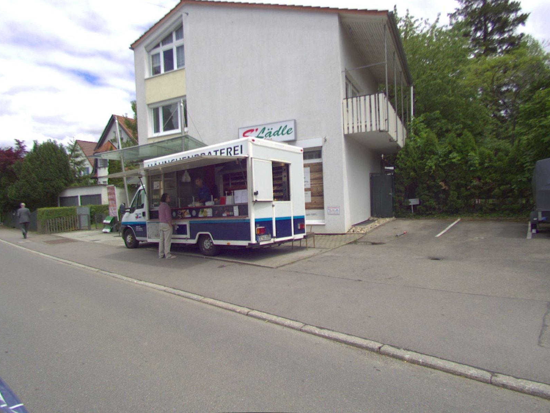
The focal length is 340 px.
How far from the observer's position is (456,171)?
1418 cm

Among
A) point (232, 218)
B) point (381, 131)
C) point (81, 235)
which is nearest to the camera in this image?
point (232, 218)

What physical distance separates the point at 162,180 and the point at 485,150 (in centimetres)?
1221

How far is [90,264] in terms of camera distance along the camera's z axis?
8941 mm

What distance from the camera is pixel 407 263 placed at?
735 cm

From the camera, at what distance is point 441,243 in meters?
9.73

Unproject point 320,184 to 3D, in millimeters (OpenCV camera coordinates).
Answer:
(1657, -780, 12731)

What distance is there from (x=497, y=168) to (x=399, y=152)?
5.63 m

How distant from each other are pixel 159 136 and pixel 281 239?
10.1 meters

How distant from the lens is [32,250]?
12.5 metres

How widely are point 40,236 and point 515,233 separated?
66.7 feet

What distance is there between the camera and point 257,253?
9.35 metres

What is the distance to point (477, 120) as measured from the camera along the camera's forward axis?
19884mm

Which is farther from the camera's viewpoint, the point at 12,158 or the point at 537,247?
the point at 12,158

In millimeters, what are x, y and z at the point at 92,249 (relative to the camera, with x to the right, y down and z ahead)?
(-6280, 1450, 11561)

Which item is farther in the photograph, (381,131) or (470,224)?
(470,224)

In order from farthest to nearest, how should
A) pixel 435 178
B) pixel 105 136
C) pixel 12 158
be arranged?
pixel 105 136
pixel 12 158
pixel 435 178

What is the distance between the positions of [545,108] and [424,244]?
7.77 meters

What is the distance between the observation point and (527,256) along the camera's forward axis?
7.50 m

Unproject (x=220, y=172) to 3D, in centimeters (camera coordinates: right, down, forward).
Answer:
(-170, -101, 1066)

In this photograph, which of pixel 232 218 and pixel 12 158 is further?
pixel 12 158

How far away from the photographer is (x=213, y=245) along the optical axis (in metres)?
8.69

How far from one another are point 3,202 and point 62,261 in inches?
816
